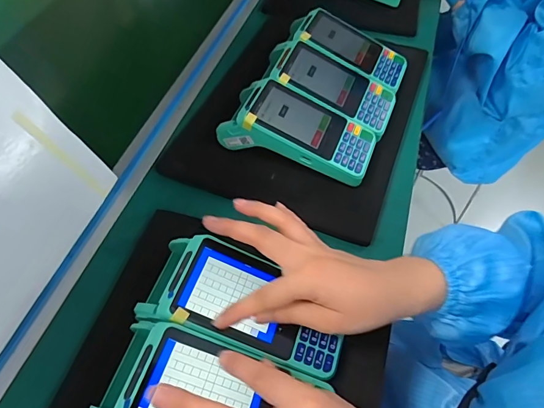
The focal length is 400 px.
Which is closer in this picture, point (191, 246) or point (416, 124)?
point (191, 246)

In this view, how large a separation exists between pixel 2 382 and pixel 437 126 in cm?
77.6

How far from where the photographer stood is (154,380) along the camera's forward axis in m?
0.274

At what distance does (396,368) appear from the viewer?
1.518 feet

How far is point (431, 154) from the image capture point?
0.845m

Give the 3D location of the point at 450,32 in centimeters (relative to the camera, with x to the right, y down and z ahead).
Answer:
(33.2, -31.9, 72.3)

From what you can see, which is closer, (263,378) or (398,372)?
(263,378)

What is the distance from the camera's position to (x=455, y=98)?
0.776 meters

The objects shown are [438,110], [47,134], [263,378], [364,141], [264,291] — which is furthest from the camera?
[438,110]

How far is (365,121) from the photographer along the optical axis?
18.14 inches

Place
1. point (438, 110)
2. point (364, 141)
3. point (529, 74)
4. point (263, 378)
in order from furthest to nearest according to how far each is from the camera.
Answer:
point (438, 110) > point (529, 74) > point (364, 141) > point (263, 378)

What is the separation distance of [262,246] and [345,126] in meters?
0.204

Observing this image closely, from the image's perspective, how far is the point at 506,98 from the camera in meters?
0.631

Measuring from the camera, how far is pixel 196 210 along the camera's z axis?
0.427m

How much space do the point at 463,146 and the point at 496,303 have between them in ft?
1.824

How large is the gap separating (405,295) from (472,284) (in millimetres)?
60

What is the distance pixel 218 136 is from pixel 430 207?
111.6cm

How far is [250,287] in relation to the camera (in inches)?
12.89

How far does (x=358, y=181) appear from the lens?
1.390ft

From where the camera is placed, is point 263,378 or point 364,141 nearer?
point 263,378

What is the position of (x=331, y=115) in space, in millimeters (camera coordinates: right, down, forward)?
(68, -100, 447)

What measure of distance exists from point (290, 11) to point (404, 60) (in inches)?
8.05

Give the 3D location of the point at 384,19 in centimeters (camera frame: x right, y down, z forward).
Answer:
(17.8, -29.2, 62.0)
